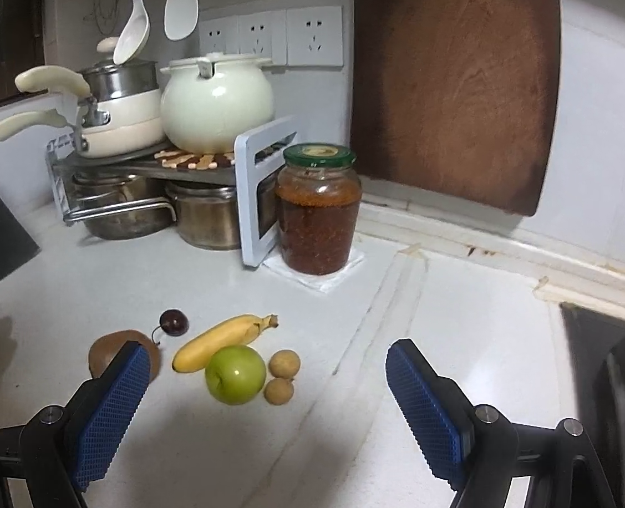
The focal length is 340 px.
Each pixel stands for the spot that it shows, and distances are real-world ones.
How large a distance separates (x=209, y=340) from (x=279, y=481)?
5.37 inches

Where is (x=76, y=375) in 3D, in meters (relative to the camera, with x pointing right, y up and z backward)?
(-0.221, -0.119, -0.255)

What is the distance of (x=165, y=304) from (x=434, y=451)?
1.144ft

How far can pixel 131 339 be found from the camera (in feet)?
0.820

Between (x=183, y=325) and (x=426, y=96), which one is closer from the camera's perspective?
(x=183, y=325)

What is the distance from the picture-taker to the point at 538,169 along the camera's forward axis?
1.143 ft

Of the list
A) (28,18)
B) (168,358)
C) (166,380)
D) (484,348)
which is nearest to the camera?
(166,380)

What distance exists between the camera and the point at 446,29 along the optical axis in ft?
1.055

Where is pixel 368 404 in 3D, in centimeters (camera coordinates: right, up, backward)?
(5.0, -12.5, -26.6)

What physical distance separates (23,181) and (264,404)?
56.9 cm

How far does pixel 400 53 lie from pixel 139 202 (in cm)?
40.9

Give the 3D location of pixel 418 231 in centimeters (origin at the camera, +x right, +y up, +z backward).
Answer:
(15.6, 3.2, -48.2)

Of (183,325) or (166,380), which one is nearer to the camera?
(166,380)

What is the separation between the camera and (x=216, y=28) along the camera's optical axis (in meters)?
0.455

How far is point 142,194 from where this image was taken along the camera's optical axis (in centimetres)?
45.4

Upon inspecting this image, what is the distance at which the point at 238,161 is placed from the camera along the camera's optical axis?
1.103 feet

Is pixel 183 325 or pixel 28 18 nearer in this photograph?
pixel 183 325

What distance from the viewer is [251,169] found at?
13.85 inches

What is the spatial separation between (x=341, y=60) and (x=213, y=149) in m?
0.215

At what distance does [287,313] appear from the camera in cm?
36.0

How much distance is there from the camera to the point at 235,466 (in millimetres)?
209

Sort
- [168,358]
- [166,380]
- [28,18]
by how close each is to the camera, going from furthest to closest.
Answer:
1. [28,18]
2. [168,358]
3. [166,380]

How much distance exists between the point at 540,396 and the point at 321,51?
19.41 inches
